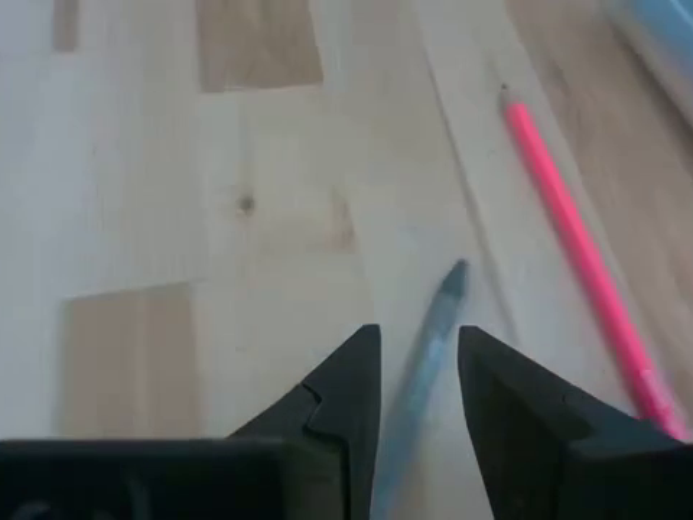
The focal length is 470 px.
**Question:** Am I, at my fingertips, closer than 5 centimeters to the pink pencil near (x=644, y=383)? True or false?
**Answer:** false

